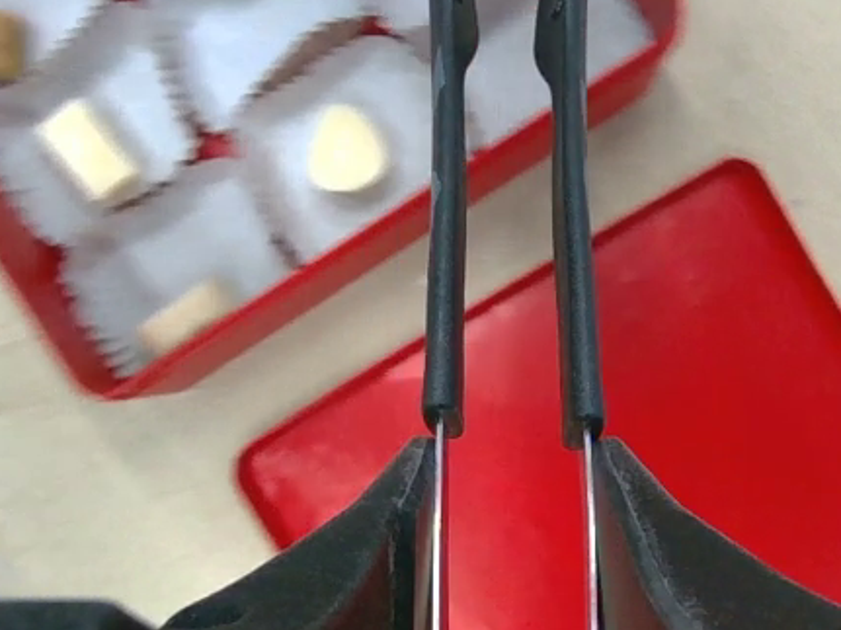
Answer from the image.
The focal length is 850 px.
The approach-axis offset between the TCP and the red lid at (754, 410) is 124 millimeters.
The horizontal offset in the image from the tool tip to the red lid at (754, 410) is 97 millimeters right.
